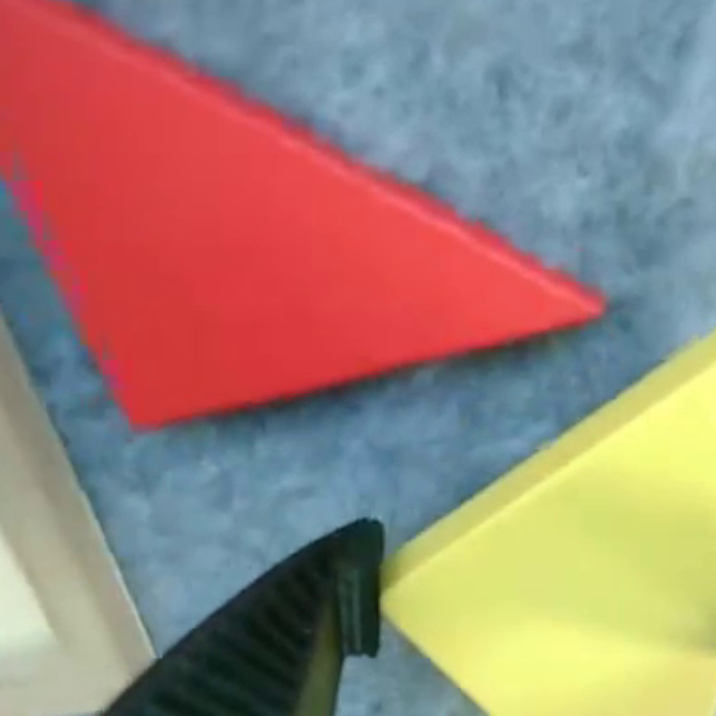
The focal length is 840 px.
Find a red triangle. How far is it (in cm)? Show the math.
Pixel: (237, 267)
Edge pixels: (108, 378), (260, 104)
Size in pixels = √((260 − 108)² + (378 − 104)²) = 313 px
Physical size ≈ 4.3 cm
Depth = focal length × physical size ÷ size in pixels = 840 × 4.3 ÷ 313 = 11.5 cm
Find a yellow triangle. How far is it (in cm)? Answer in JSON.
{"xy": [577, 595], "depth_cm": 11.3}
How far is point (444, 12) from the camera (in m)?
0.103
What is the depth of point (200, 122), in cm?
10.2
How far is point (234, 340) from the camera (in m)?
0.113
